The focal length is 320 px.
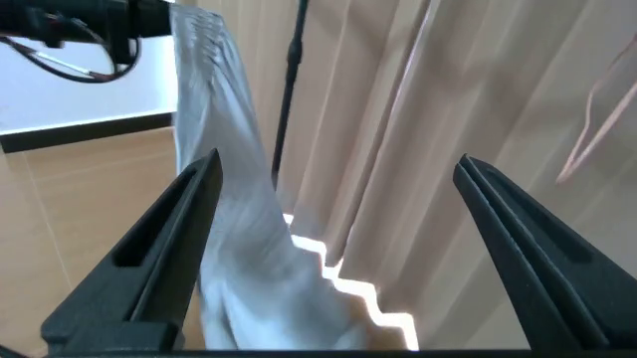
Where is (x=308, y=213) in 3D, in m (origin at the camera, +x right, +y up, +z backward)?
(-0.038, -0.125, -1.201)

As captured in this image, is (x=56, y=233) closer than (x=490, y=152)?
No

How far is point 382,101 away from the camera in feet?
2.728

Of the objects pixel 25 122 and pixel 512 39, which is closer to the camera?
pixel 512 39

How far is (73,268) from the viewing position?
3.377ft

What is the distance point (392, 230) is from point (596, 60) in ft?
1.998

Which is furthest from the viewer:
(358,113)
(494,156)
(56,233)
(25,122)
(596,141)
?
(25,122)

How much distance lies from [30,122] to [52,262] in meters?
0.844

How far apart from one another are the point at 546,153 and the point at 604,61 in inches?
7.12

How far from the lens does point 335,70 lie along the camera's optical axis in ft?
2.911

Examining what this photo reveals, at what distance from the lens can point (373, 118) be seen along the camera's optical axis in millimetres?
868

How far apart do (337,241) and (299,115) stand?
0.455 meters

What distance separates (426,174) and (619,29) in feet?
1.449

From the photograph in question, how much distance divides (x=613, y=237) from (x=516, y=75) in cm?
35.9

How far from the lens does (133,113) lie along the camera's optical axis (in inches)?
69.06

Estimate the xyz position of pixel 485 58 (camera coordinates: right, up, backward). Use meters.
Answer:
(0.331, 0.242, -0.638)

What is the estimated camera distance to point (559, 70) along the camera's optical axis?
0.567 metres

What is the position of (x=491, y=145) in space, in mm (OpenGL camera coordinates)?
(373, 74, -695)

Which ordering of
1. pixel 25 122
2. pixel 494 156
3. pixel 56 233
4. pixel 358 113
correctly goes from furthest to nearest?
1. pixel 25 122
2. pixel 56 233
3. pixel 358 113
4. pixel 494 156

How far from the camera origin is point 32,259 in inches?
40.62

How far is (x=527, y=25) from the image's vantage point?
1.880ft

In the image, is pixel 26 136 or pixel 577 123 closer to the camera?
pixel 577 123

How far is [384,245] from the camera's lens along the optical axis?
3.313 ft
